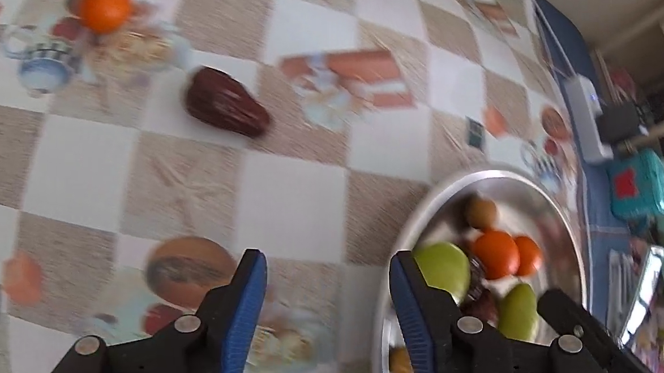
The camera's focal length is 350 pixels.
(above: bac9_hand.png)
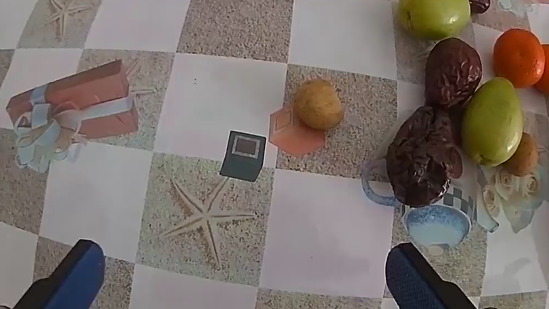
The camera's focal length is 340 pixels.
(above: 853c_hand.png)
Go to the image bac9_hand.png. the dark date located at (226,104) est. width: 2.8 centimetres
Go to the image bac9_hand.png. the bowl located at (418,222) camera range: 19.5 centimetres
